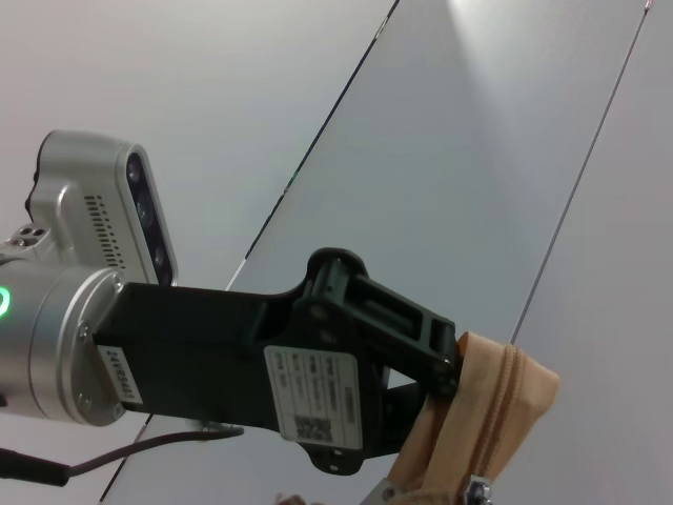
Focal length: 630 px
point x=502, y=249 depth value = 64.2 centimetres
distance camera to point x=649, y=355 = 50.1 centimetres
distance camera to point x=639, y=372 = 49.7 centimetres
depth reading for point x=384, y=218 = 76.5 centimetres
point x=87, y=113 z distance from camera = 69.8 centimetres
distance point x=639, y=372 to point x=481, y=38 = 53.6 centimetres
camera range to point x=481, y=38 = 86.8 centimetres
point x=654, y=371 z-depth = 49.1 centimetres
